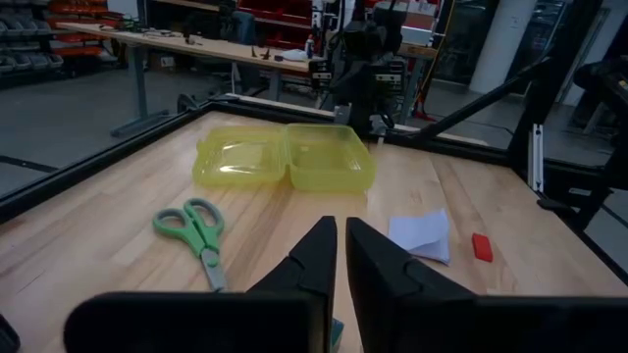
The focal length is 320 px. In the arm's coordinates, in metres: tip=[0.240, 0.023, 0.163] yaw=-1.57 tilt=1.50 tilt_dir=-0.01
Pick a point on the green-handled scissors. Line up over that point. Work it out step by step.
Green-handled scissors: pixel (199, 234)
Spot straight below the gripper: below the image
Gap right in the image ≈ -0.124 m
Gap up in the image ≈ 0.220 m
Image right, in the arm's axes = (cos(yaw), sin(yaw)) = (cos(-1.57), sin(-1.57)) = (0.001, -1.000)
Image up, in the arm's axes = (-sin(yaw), cos(yaw)) = (1.000, 0.001)
Move = gap right × image right + gap up × image up = -0.124 × (0.001, -1.000) + 0.220 × (1.000, 0.001) = (0.220, 0.124) m
Goal = tip + move = (0.240, 0.023) + (0.220, 0.124) = (0.460, 0.147) m
Distance to move = √(0.220² + 0.124²) = 0.253 m
Lined up to begin with (within 0.02 m)? 0.253 ≥ 0.02, so no
